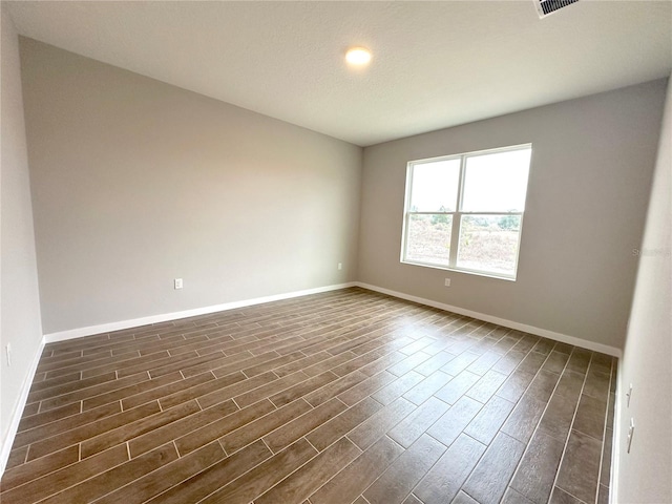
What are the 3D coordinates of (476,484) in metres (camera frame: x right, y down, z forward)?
(0.70, 1.15, 1.32)

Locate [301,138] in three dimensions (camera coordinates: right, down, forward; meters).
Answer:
(-0.54, -1.79, 4.20)

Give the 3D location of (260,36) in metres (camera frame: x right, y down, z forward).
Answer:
(-0.59, -1.70, 2.11)

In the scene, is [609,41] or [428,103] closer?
[609,41]

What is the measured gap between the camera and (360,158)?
16.9 ft

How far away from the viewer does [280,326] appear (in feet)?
10.5

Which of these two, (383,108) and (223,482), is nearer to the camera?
(223,482)

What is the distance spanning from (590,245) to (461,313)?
167 cm

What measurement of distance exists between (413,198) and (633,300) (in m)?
2.89

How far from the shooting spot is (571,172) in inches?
116

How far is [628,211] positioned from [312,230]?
151 inches

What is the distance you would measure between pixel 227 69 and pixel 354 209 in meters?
3.09

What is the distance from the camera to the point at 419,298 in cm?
439

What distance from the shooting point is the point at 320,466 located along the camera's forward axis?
137 cm

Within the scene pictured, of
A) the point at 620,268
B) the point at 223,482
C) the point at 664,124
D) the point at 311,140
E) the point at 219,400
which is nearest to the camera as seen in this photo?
the point at 223,482

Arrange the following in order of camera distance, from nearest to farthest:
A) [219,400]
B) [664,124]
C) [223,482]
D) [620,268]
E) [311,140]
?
[223,482] → [219,400] → [664,124] → [620,268] → [311,140]

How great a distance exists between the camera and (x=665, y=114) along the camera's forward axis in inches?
87.7

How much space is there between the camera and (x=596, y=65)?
2.29 metres

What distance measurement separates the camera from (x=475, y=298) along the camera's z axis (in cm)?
375

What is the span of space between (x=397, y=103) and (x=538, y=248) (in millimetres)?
2421

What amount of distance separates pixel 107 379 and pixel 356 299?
320cm

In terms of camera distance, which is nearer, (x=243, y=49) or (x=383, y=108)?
(x=243, y=49)

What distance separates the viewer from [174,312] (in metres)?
3.24
